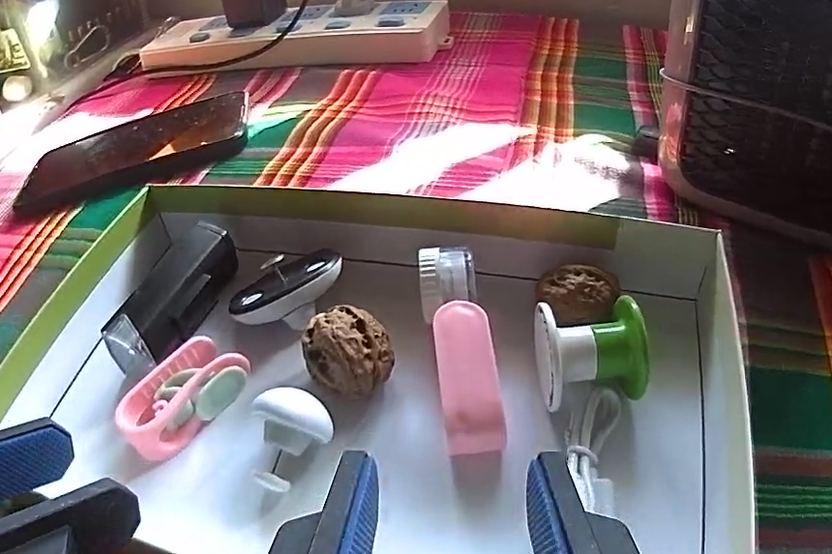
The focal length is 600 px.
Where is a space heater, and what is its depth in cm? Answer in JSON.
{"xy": [802, 48], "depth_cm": 18.0}
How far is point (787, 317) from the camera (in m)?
0.213
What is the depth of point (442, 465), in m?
0.180
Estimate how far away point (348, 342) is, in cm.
18.2
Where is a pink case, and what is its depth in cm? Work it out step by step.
Pixel: (463, 340)
Edge pixels: (457, 301), (479, 452)
Size in pixels = sqrt((479 - 457)**2 + (452 - 301)**2) = 153 px
Physical size ~ 4.8 cm
Depth = focal length * physical size / size in pixels = 600 * 4.8 / 153 = 18.8 cm
